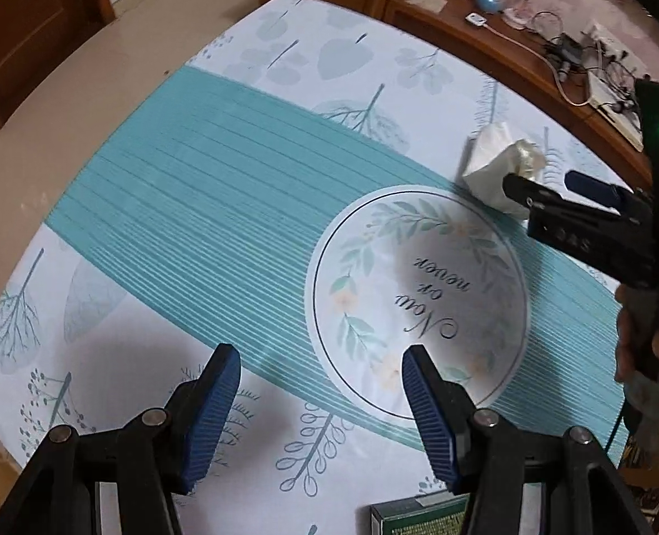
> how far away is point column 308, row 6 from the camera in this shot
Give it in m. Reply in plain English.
Looks like 0.375 m.
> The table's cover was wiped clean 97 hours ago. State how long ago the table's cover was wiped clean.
It was wiped clean 97 hours ago.
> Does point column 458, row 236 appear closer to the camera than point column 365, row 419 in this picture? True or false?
False.
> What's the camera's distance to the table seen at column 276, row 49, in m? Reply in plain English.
Roughly 0.337 m.
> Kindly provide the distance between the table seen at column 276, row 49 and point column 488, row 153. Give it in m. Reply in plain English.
About 0.265 m.
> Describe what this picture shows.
A table with a leaf-patterned, teal-striped cover is seen from above, with black gripper jaws at the bottom edge and another black gripper at the right near a crumpled white item.
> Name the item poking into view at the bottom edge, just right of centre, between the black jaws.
A green box, only partly visible
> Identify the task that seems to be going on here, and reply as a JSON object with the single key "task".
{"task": "picking up a crumpled white tissue or wrapper from the table"}
